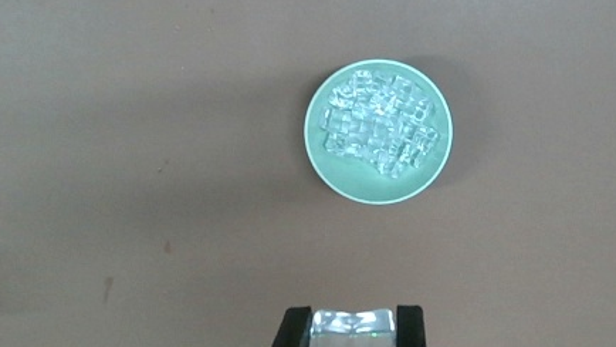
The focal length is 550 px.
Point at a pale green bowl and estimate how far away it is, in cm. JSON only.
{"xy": [352, 177], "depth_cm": 53.2}
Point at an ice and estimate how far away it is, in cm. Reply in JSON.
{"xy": [352, 346], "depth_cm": 14.0}
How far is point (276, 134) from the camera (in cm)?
55.6
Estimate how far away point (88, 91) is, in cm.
54.5
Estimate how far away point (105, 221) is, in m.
0.574
